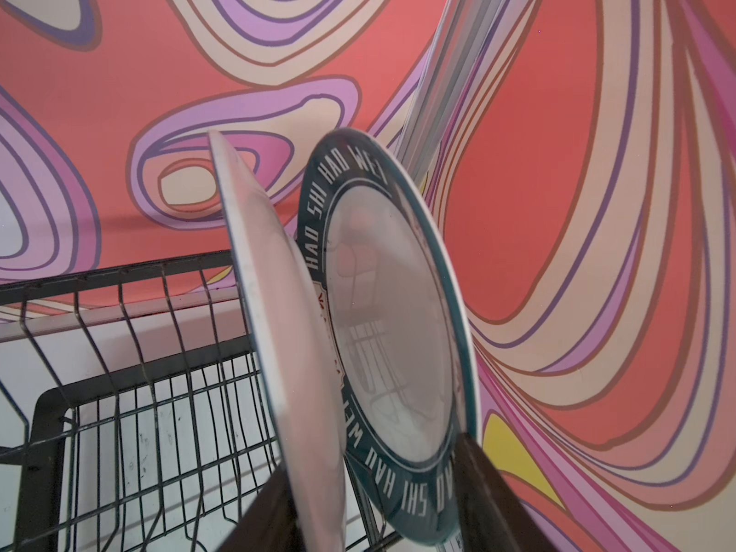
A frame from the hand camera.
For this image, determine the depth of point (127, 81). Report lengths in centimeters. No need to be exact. I'd estimate 27 cm.
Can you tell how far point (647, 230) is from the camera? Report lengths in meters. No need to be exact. It's 0.19 m away.
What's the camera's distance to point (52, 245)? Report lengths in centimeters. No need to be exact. About 37 cm from the camera.
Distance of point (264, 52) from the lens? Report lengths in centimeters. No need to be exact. The depth is 28 cm.
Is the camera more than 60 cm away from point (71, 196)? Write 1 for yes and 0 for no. 0
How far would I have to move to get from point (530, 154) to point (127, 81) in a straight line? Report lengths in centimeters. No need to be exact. About 35 cm apart.
